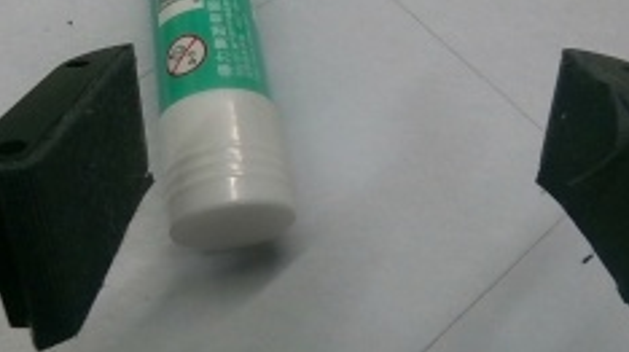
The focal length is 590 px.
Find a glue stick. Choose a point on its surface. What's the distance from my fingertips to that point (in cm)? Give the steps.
Where the fingertips would meet: pixel (332, 114), depth ≈ 10.8 cm
Glue stick: pixel (229, 197), depth ≈ 10.7 cm
Ahead = object depth − fingertip depth = 10.7 − 10.8 = -0.1 cm
Right of the fingertips ≈ -1.9 cm
Down from the fingertips ≈ 1.5 cm
Straight-line distance = √(ahead² + right² + down²) = √((-0.1)² + (-1.9)² + 1.5²) = 2.4 cm
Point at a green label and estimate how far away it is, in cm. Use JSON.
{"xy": [208, 57], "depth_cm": 12.1}
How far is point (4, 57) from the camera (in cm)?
14.9
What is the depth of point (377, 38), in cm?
15.5
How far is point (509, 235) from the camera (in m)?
0.131
